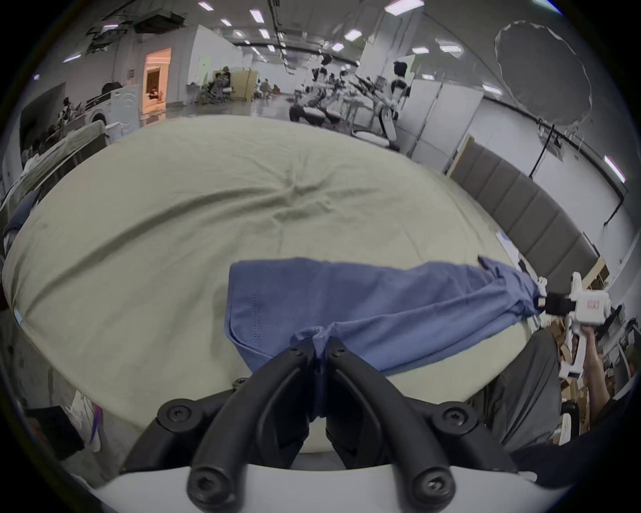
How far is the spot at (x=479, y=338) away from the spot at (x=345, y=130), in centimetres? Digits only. 470.8
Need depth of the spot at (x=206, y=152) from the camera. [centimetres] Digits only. 34.6
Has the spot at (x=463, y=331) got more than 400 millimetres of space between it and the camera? nope
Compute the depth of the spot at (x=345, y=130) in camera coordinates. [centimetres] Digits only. 375.0
